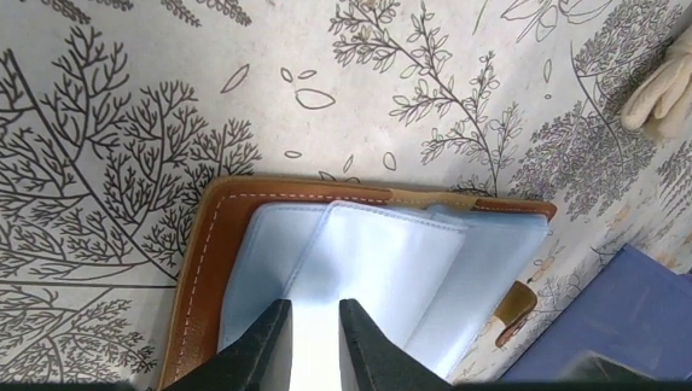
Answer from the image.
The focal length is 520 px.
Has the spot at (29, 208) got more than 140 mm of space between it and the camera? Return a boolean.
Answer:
false
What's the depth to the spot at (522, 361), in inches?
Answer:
roughly 13.1 in
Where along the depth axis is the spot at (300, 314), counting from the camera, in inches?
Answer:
roughly 5.9 in
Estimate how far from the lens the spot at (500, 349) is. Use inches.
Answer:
roughly 11.9 in
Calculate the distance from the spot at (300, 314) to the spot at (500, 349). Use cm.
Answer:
roughly 19.2 cm
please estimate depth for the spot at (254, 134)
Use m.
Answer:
roughly 0.114 m
